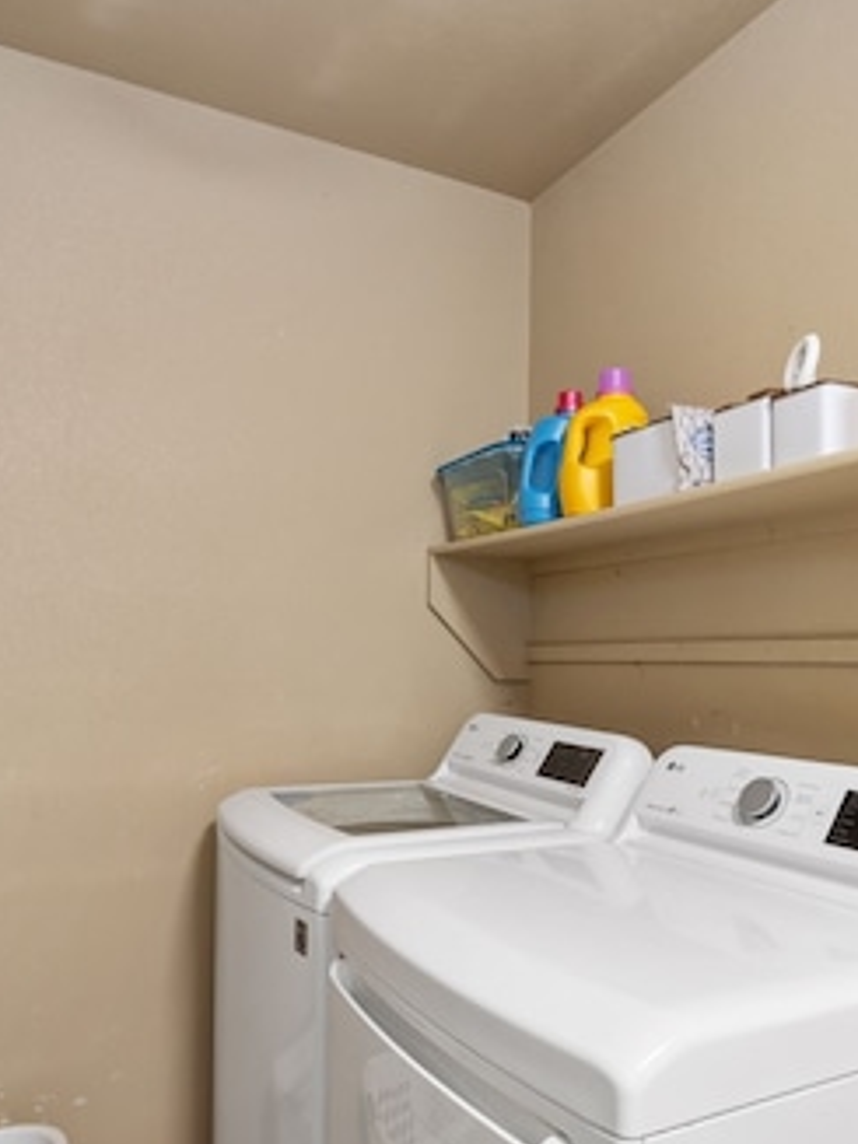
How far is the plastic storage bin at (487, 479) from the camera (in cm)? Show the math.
Edges: (527, 430), (446, 539)
Actual size ≈ 31.0 cm
Size in pixels = √((527 - 446)² + (539 - 430)²) = 136 px
Focal length ≈ 930 px
Distance = focal length × actual size / size in pixels = 930 × 31.0 / 136 = 212.0 cm
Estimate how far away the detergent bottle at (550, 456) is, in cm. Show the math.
Edges: (558, 393), (533, 526)
Actual size ≈ 27.9 cm
Size in pixels = √((558 - 533)² + (526 - 393)²) = 135 px
Distance = focal length × actual size / size in pixels = 930 × 27.9 / 135 = 192.2 cm
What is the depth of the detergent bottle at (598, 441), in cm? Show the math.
Edges: (627, 369), (562, 517)
Actual size ≈ 30.9 cm
Size in pixels = √((627 - 562)² + (517 - 369)²) = 162 px
Distance = focal length × actual size / size in pixels = 930 × 30.9 / 162 = 177.4 cm
